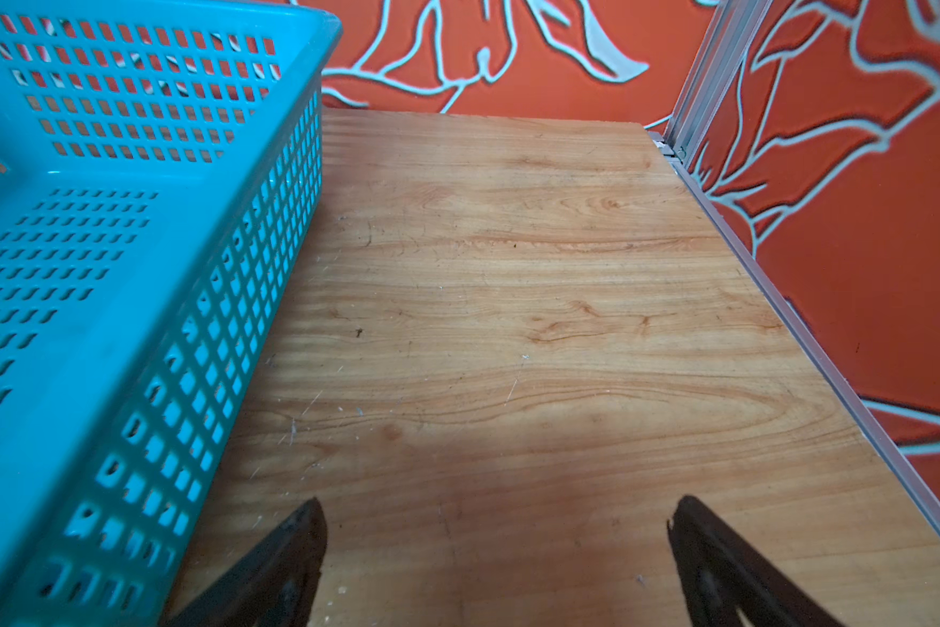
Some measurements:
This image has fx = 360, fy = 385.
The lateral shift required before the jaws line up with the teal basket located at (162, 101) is 0.23 m left.
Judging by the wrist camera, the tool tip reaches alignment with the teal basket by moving up.
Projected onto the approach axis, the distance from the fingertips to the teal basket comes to 0.22 m.
